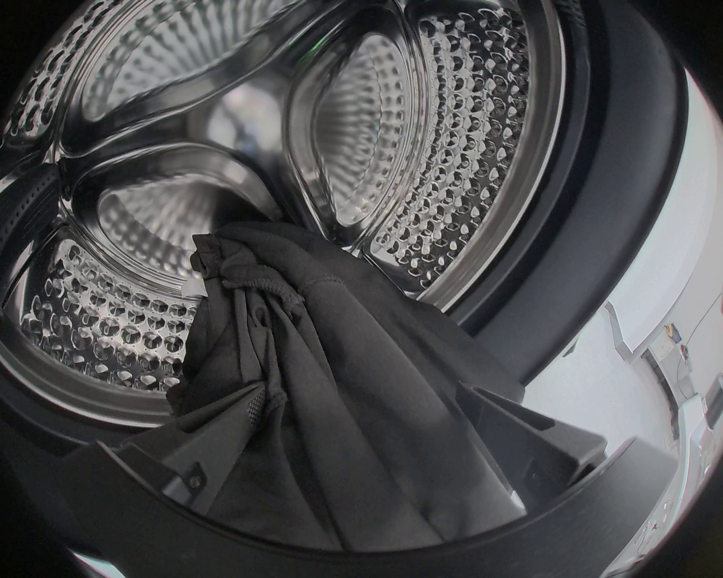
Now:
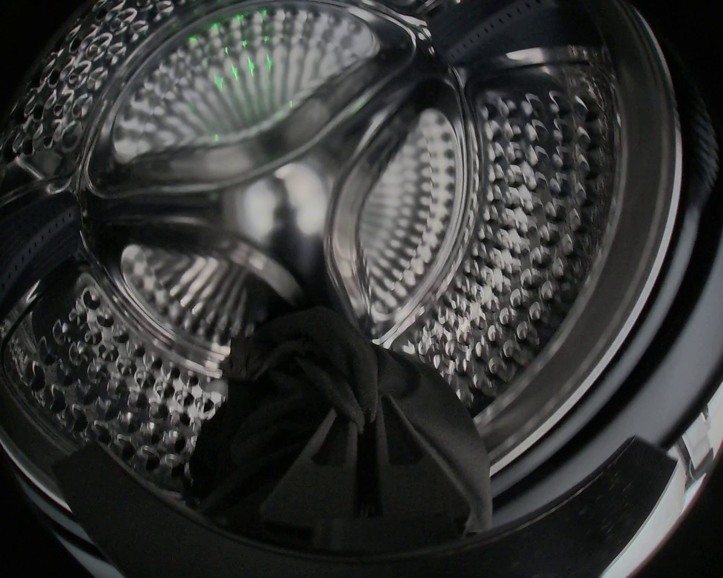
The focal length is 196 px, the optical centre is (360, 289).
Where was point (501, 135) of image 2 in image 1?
[441, 48]
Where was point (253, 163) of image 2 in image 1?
[216, 87]
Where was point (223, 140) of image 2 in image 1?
[189, 74]
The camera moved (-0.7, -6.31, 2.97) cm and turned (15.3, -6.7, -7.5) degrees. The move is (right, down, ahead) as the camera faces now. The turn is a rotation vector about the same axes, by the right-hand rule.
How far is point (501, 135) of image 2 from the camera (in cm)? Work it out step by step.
In image 1: (441, 48)
Lens distortion: too large to triangulate
Depth by eye ≈ 15.7 cm
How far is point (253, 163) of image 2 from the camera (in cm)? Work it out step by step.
In image 1: (216, 87)
Lens distortion: too large to triangulate
Depth by eye ≈ 13.0 cm
